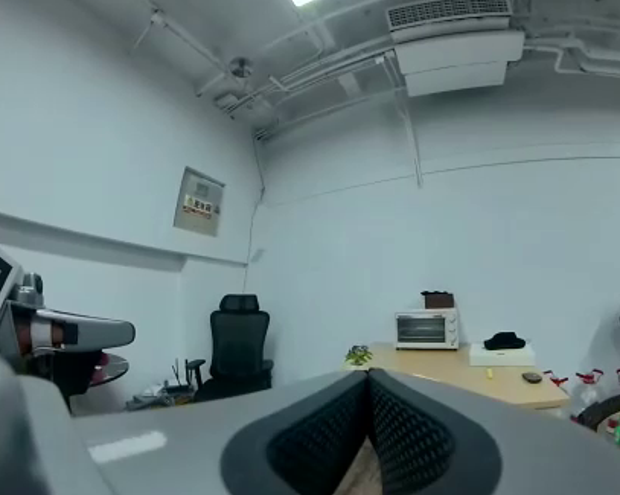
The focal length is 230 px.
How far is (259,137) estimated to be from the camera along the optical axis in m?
2.719

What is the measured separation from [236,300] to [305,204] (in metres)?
1.121

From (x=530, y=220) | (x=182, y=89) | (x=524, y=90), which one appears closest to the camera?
(x=530, y=220)

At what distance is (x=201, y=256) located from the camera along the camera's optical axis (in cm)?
212.7

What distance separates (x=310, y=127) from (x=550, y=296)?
2833 mm

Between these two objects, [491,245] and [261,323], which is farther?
[261,323]

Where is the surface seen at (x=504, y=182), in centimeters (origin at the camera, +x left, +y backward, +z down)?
(-143.2, -131.4, -53.2)

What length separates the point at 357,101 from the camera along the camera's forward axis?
2090 millimetres

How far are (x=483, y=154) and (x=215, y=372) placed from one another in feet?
9.290

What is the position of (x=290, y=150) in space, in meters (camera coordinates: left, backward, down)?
(0.258, -2.653, -1.128)

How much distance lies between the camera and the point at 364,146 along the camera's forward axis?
2.091 meters

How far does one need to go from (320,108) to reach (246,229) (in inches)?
60.83

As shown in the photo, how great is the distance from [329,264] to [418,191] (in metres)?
0.987

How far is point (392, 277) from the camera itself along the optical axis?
1701 millimetres

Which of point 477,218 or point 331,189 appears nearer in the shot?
point 477,218

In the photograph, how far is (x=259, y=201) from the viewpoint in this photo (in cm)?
270.8

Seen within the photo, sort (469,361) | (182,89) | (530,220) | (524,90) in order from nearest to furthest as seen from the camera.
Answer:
1. (469,361)
2. (530,220)
3. (524,90)
4. (182,89)

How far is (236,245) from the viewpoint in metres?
2.406

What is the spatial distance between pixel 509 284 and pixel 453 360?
74.3 centimetres

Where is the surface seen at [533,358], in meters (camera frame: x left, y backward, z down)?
(-0.963, -0.645, 0.502)

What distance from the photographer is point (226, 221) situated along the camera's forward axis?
2.351 m

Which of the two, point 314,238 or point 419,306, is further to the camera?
point 314,238

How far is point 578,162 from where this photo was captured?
967 mm
